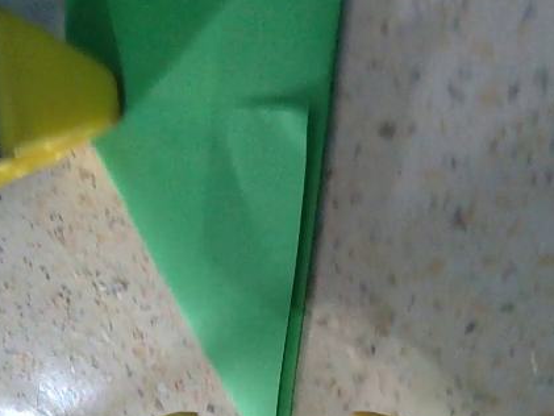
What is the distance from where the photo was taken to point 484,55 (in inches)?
4.00

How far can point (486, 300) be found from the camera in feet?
0.342

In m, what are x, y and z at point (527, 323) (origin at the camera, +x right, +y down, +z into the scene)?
(0.049, 0.023, 0.101)

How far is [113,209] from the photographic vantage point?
0.520ft

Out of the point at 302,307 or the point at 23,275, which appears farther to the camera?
the point at 23,275

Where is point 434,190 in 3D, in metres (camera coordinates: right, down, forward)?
(0.033, -0.004, 0.108)

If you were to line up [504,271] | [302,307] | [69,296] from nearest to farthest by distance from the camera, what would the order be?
[504,271] < [302,307] < [69,296]

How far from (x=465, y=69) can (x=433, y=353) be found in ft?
0.194

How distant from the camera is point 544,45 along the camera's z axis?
96 mm

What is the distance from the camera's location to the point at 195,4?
0.135 meters

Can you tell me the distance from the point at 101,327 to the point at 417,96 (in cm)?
12.1

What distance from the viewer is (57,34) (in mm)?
165

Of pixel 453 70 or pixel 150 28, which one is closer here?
pixel 453 70

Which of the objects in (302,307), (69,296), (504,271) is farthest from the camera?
(69,296)

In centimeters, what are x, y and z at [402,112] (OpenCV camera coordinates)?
(2.6, -2.0, 11.1)

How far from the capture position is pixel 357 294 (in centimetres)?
11.9

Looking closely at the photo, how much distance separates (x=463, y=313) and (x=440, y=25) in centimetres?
5.9

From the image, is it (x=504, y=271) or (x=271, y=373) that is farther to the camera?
(x=271, y=373)

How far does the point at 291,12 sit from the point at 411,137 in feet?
0.132

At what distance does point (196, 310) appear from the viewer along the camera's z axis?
0.143 metres

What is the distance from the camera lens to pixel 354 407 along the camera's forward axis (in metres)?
0.121

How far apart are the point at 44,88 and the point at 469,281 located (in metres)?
0.109

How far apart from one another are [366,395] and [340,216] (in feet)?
0.141
